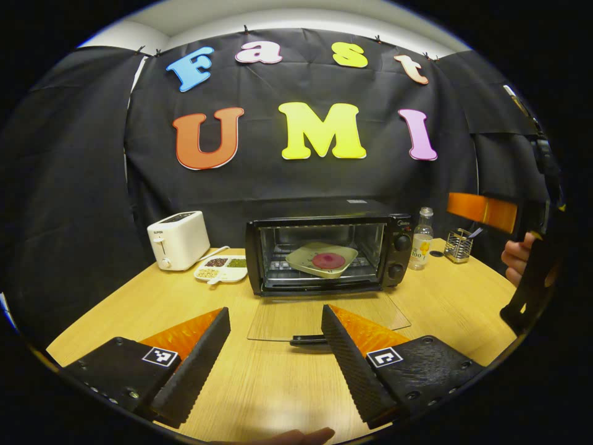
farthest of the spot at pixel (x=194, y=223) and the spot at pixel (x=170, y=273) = spot at pixel (x=194, y=223)
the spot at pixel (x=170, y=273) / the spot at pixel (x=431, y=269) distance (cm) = 74.8
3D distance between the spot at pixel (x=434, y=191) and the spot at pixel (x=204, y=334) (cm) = 94.1
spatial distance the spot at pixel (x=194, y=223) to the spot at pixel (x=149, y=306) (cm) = 32.4
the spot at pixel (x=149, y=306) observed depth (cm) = 31.4
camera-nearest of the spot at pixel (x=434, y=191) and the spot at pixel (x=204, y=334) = spot at pixel (x=204, y=334)
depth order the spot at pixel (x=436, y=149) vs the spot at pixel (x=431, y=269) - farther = spot at pixel (x=436, y=149)
